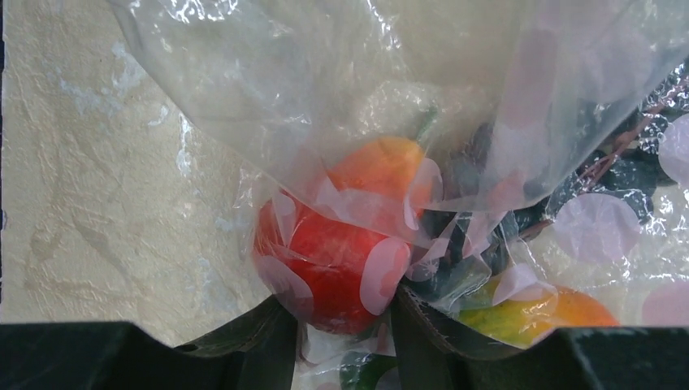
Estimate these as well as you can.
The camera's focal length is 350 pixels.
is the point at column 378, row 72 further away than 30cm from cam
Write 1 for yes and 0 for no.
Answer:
0
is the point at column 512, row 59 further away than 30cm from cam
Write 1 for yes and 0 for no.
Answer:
0
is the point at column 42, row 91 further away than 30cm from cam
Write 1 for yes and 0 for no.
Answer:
0
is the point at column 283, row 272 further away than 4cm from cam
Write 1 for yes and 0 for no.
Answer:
1
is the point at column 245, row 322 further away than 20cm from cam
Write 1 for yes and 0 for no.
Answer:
0
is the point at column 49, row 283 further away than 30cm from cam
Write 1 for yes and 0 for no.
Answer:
0
